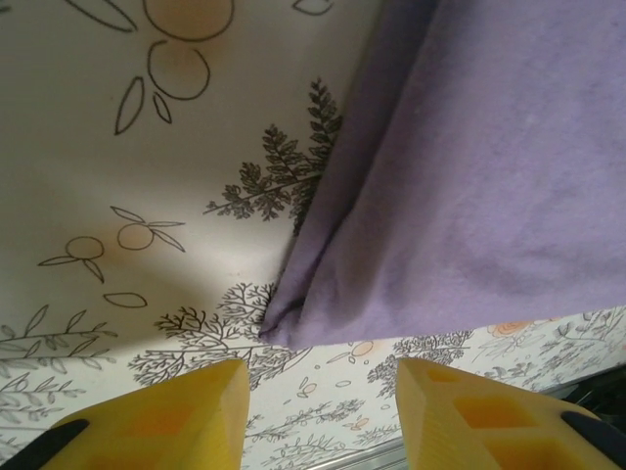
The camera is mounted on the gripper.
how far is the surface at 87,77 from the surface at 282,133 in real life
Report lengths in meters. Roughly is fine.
0.03 meters or so.
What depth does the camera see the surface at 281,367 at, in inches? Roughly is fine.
5 inches or so.
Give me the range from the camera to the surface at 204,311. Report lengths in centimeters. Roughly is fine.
I'd estimate 10 centimeters.
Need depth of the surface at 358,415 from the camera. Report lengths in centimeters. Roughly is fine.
It's about 18 centimeters away.
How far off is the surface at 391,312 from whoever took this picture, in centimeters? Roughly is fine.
Looks like 11 centimeters.
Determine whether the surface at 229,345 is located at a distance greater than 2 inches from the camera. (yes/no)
Yes
